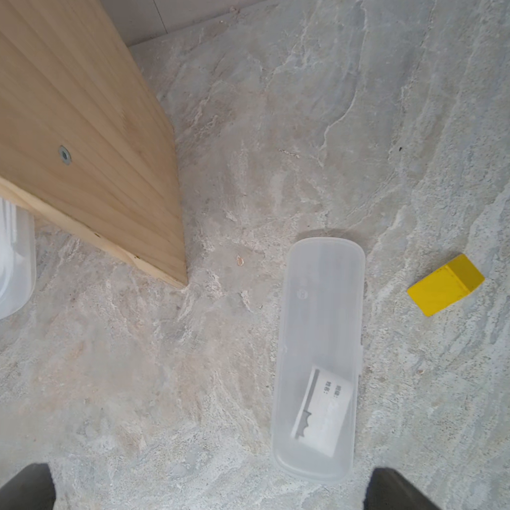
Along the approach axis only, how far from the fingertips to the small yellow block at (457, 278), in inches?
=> 7.9 in
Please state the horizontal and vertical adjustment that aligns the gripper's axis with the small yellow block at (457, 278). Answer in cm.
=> 21.5 cm to the right / 3.1 cm down
